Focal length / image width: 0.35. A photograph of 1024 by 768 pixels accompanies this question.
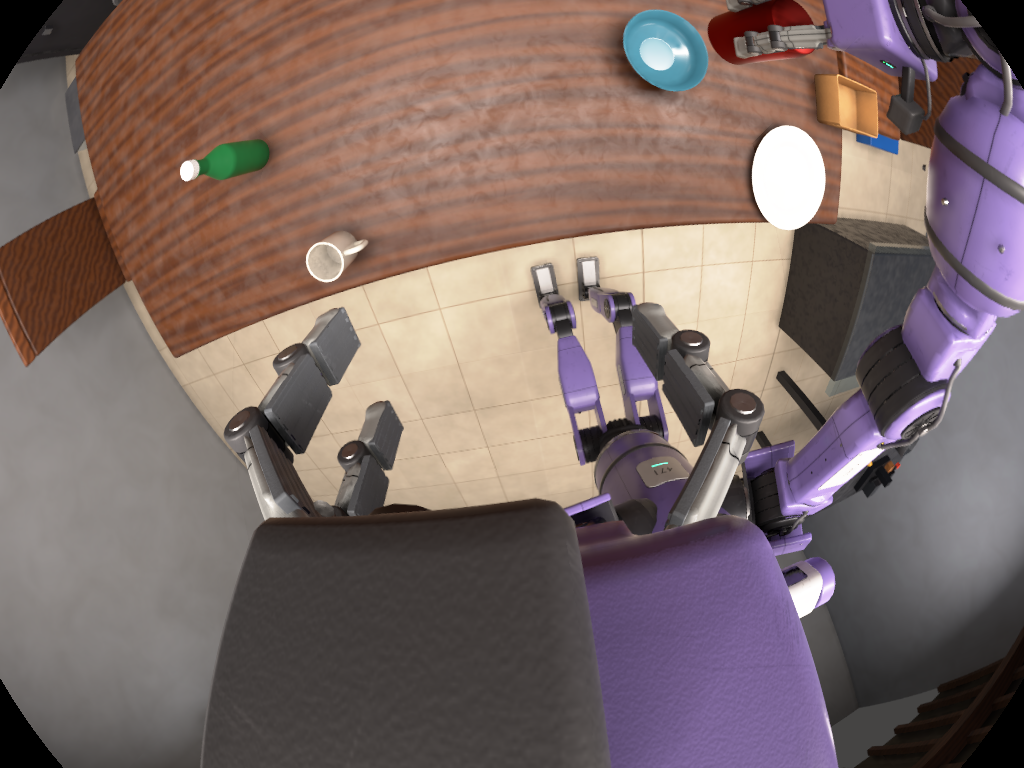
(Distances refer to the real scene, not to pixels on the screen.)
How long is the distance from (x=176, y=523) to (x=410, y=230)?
8.107ft

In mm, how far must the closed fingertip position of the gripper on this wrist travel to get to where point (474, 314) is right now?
1509

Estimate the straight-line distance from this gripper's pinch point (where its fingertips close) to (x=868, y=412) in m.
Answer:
0.403

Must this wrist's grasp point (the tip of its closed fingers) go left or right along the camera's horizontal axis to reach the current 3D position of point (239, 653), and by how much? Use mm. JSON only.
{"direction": "left", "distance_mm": 16}

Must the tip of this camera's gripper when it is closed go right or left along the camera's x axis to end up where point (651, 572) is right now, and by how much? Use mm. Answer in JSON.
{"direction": "right", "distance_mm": 22}

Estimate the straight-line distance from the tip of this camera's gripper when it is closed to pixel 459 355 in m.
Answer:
1.629

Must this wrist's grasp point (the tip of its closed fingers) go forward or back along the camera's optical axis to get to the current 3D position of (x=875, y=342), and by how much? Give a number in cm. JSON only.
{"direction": "forward", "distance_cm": 6.2}

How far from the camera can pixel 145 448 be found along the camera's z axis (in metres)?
1.350

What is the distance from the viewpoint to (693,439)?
0.343 ft

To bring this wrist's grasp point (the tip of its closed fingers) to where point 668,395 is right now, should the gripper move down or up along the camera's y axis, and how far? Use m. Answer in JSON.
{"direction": "down", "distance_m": 0.018}

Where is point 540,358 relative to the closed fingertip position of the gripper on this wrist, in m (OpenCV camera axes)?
(0.150, -0.115, 1.640)

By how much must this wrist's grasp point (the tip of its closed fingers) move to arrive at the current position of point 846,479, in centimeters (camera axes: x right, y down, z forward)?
(46.7, 14.5, 17.1)

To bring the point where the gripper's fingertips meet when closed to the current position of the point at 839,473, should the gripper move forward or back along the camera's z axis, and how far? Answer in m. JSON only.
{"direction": "forward", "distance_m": 0.150}

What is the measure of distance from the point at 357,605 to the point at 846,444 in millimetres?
471

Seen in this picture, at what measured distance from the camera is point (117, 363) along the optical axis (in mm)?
1195

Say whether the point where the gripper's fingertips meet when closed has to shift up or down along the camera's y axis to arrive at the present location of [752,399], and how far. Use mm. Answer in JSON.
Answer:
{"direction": "down", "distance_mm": 18}

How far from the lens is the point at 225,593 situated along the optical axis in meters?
1.655

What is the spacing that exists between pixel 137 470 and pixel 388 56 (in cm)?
248.3

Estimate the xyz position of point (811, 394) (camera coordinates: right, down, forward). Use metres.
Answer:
(2.354, 0.083, 2.104)

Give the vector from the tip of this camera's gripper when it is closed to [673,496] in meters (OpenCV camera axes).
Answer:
(0.278, 0.203, 0.384)
